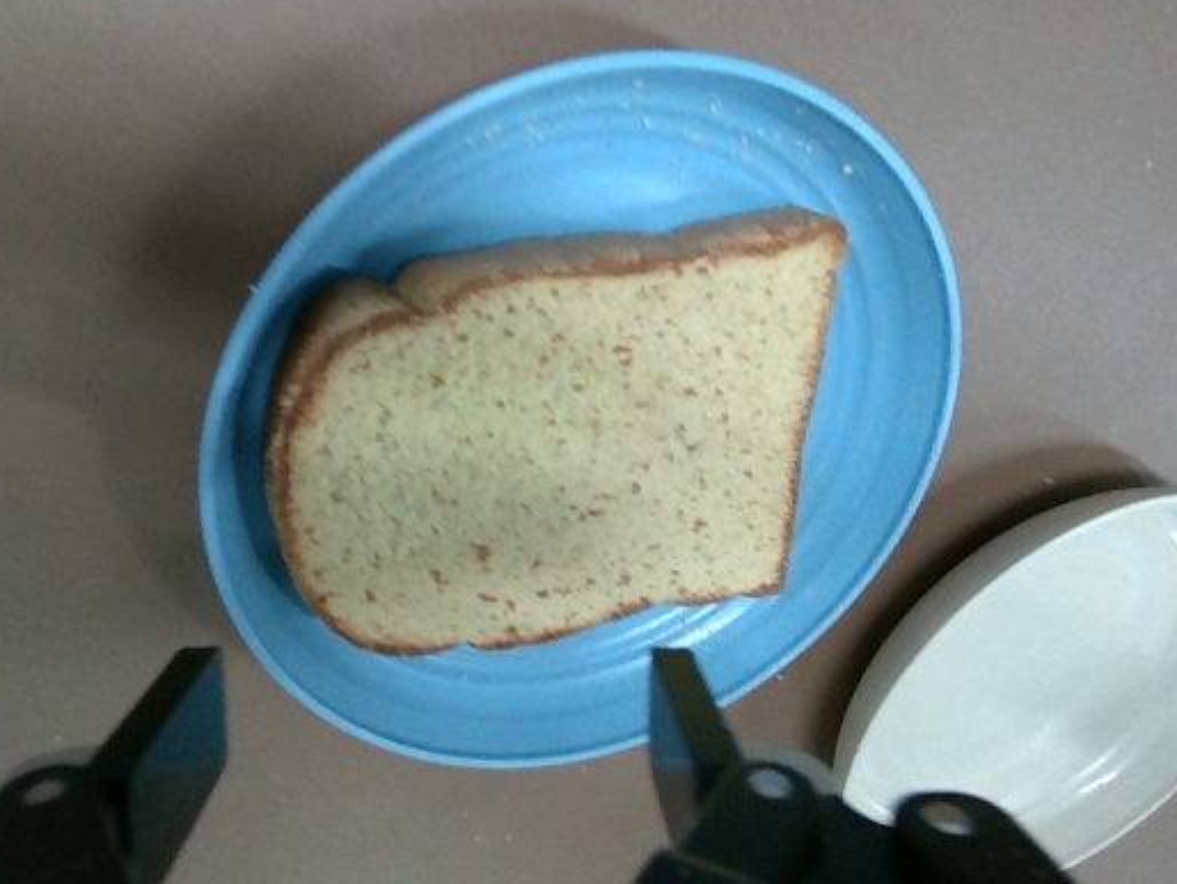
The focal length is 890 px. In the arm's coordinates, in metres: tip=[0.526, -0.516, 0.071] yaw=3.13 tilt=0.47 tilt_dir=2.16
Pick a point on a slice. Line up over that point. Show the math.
Slice: pixel (534, 443)
Going straight down, the gripper lands at: (390, 524)
Gap right in the image ≈ 0.035 m
Gap up in the image ≈ 0.015 m
Image right, in the arm's axes = (cos(yaw), sin(yaw)) = (cos(3.13), sin(3.13)) = (-1.000, 0.012)
Image up, in the arm's axes = (-sin(yaw), cos(yaw)) = (-0.012, -1.000)
Move = gap right · image right + gap up · image up = 0.035 · (-1.000, 0.012) + 0.015 · (-0.012, -1.000) = (-0.035, -0.015) m
Target = tip + move = (0.526, -0.516) + (-0.035, -0.015) = (0.491, -0.531) m
Distance to move = √((-0.035)² + (-0.015)²) = 0.038 m
Already lined up (within 0.02 m)? 0.038 ≥ 0.02, so no
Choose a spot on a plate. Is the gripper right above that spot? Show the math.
Plate: pixel (619, 140)
Going straight down, the gripper lands at: (390, 524)
Gap right in the image ≈ 0.063 m
Gap up in the image ≈ 0.079 m
Image right, in the arm's axes = (cos(yaw), sin(yaw)) = (cos(3.13), sin(3.13)) = (-1.000, 0.012)
Image up, in the arm's axes = (-sin(yaw), cos(yaw)) = (-0.012, -1.000)
Move = gap right · image right + gap up · image up = 0.063 · (-1.000, 0.012) + 0.079 · (-0.012, -1.000) = (-0.064, -0.078) m
Target = tip + move = (0.526, -0.516) + (-0.064, -0.078) = (0.462, -0.594) m
Distance to move = √((-0.064)² + (-0.078)²) = 0.101 m
Lined up (within 0.02 m)? 0.101 ≥ 0.02, so no
